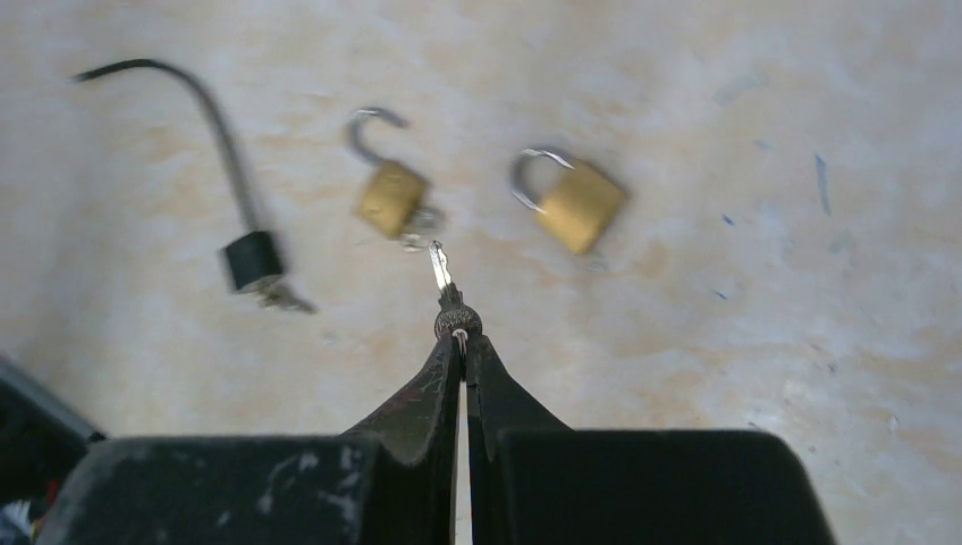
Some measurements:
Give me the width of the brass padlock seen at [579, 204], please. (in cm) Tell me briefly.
Maybe 3.5 centimetres.
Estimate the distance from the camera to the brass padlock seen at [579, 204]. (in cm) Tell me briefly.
Close to 23.4 centimetres.
